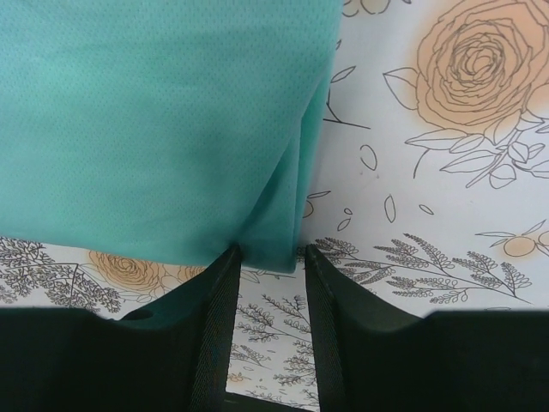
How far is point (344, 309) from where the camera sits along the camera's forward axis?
0.260 ft

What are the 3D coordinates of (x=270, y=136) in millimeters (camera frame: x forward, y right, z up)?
(111, -1, 24)

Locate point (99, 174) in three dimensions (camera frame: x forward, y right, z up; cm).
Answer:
(12.7, -6.7, 1.3)

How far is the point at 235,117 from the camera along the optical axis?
4.25 inches

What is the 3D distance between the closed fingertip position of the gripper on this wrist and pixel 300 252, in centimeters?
1.3

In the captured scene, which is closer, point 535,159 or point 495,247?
point 535,159

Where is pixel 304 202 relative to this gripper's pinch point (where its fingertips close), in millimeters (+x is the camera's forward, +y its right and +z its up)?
(-15, 13, 22)

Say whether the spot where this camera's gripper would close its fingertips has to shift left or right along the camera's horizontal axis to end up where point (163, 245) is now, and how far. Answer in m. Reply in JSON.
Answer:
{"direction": "left", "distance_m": 0.047}

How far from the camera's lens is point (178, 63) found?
0.329 feet

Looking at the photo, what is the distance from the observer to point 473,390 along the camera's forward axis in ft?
0.096

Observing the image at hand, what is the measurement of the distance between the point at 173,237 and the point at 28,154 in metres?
0.062

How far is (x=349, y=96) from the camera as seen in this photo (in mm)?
110

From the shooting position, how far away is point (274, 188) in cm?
12.5

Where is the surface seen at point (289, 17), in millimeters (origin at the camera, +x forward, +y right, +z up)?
(89, 4, 51)

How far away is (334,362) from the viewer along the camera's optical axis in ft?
0.237

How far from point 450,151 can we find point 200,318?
0.098 metres

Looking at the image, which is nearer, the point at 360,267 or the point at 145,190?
the point at 145,190

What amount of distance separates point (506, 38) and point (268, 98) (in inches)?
2.75

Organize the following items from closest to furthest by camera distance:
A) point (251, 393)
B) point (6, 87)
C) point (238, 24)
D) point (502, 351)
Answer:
point (502, 351) → point (238, 24) → point (6, 87) → point (251, 393)

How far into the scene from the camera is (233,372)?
0.220 m

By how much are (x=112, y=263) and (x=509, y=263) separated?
0.607 feet

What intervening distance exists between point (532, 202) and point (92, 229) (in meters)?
0.174

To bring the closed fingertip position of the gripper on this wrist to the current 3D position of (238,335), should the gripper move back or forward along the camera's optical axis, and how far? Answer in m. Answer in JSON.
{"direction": "forward", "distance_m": 0.045}

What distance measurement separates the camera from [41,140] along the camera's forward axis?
0.399ft

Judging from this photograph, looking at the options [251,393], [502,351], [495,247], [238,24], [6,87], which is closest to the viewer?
[502,351]

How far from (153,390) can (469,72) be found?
11.6 centimetres
